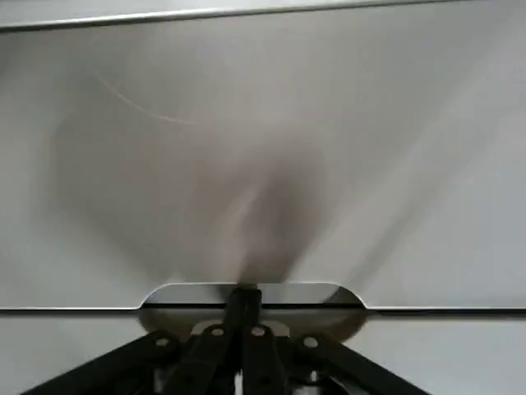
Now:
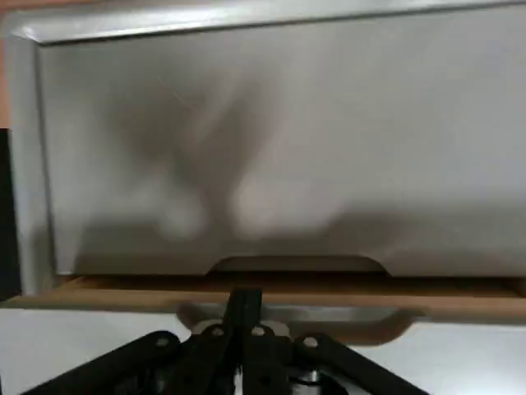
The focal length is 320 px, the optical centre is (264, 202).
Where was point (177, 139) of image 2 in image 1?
[112, 142]
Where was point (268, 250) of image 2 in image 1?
[215, 277]
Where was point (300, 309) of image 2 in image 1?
hidden
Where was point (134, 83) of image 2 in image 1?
[65, 78]
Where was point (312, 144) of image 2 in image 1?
[270, 147]
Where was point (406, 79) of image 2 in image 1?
[376, 74]
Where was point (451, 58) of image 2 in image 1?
[426, 52]
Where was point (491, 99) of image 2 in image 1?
[474, 98]
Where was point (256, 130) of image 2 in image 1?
[203, 131]
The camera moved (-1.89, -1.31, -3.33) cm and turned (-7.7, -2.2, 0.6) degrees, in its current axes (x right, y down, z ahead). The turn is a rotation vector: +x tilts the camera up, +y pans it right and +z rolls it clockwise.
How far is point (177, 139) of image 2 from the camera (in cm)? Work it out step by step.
Same point in image 1: (112, 142)
Lens distortion: small
Without the rotation = (112, 142) rotated by (7.7, 2.2, -0.6) degrees = (121, 99)
Parallax in x = 121 − 177 = -56 px
Pixels from centre = 121 − 264 = -143 px
Depth = (focal length × move right − pixels from centre × move ahead) / parallax = (320 × (-1.89) − (-143) × (-3.33)) / (-56) = (-604.8 − 476.19) / (-56) = -1080.99 / (-56) = 19.3 cm
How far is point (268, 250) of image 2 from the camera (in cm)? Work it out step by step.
Same point in image 1: (215, 277)
Lens distortion: small
Without the rotation = (215, 277) rotated by (7.7, 2.2, -0.6) degrees = (229, 233)
Parallax in x = 229 − 268 = -39 px
Pixels from centre = 229 − 264 = -35 px
Depth = (focal length × move right − pixels from centre × move ahead) / parallax = (320 × (-1.89) − (-35) × (-3.33)) / (-39) = (-604.8 − 116.55) / (-39) = -721.35 / (-39) = 18.5 cm
